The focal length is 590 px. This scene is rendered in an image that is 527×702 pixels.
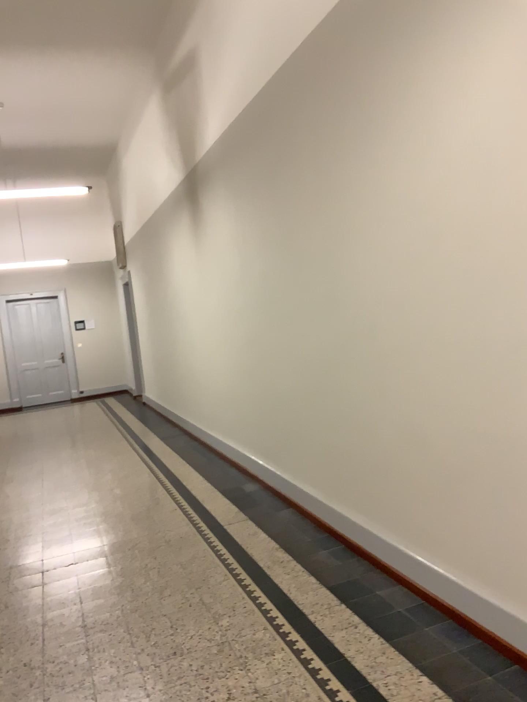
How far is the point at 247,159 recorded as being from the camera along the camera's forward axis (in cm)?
450

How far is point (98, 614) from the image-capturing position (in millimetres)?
3043

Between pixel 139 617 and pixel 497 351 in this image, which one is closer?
pixel 497 351

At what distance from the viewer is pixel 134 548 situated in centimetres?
387

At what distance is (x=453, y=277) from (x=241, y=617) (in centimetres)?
189

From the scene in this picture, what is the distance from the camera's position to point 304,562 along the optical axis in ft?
11.1

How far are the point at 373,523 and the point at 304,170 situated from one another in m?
2.13

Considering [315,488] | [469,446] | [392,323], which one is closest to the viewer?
[469,446]

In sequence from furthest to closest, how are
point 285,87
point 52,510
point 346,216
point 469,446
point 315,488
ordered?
1. point 52,510
2. point 315,488
3. point 285,87
4. point 346,216
5. point 469,446

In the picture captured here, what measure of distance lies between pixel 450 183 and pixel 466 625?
189cm

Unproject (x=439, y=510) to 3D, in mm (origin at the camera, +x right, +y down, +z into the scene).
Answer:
(816, 770, 2705)

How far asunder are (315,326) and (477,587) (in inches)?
69.9

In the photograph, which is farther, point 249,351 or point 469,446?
point 249,351

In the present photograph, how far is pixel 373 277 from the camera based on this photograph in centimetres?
300

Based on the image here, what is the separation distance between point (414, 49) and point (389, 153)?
0.44 metres

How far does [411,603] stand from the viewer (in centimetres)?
279

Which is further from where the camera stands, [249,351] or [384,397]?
[249,351]

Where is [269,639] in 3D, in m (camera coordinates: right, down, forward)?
(0.03, 1.33, 2.63)

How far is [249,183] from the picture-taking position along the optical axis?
4.52 meters

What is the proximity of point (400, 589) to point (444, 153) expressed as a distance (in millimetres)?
2083

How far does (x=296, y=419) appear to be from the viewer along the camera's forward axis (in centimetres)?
420

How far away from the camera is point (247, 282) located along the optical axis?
15.9ft

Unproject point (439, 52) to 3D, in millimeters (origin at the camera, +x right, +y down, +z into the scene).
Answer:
(710, -1170, 2354)
